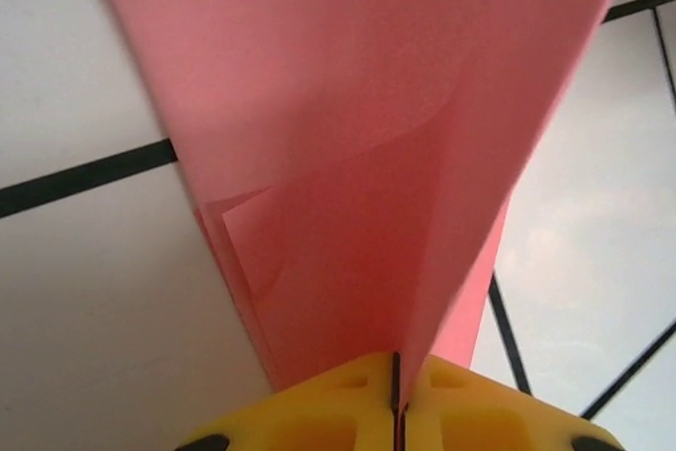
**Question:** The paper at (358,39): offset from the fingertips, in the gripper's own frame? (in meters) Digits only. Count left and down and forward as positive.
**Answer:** (0.009, -0.051, 0.045)

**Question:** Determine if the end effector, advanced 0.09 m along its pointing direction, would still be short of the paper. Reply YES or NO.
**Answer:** NO

